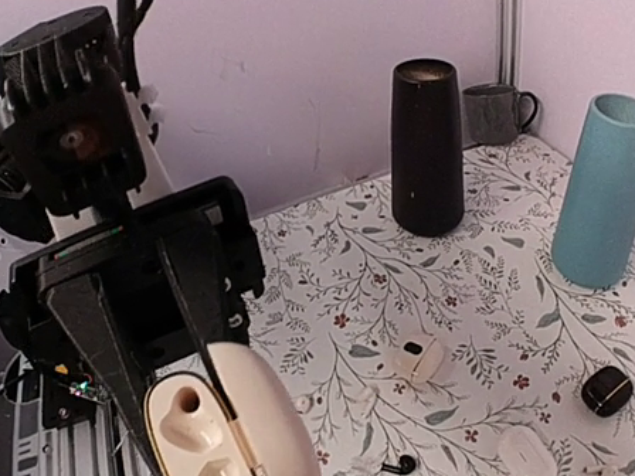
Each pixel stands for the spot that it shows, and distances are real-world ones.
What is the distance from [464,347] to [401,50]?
0.456 metres

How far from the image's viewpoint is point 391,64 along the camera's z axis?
705 mm

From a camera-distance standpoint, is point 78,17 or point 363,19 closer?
point 78,17

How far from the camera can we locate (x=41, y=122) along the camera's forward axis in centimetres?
10.9

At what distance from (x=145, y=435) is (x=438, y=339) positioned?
40.7cm

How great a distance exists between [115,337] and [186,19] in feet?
1.754

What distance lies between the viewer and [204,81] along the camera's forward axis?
2.047ft

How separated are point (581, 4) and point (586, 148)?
11.43 inches

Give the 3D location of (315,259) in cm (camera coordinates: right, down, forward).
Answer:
(-0.3, 2.8, 61.4)

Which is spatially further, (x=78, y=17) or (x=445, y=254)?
(x=445, y=254)

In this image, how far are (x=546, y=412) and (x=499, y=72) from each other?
1.953 feet

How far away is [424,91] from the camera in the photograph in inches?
19.36

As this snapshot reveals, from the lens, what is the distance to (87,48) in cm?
11.4

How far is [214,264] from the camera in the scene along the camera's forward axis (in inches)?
6.47

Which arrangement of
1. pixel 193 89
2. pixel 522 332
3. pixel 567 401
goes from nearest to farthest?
1. pixel 567 401
2. pixel 522 332
3. pixel 193 89

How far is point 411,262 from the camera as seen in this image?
585 millimetres

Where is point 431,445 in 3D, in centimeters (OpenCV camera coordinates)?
(10.4, 18.7, 40.3)

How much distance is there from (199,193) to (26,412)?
478 millimetres

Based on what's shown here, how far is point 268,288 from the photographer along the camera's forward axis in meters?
0.587

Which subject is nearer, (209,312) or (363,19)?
(209,312)

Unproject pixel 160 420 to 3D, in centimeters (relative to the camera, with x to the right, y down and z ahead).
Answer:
(-4.5, 5.1, 12.6)

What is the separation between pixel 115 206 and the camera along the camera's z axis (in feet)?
0.575

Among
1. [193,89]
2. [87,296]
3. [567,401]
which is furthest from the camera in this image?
[193,89]
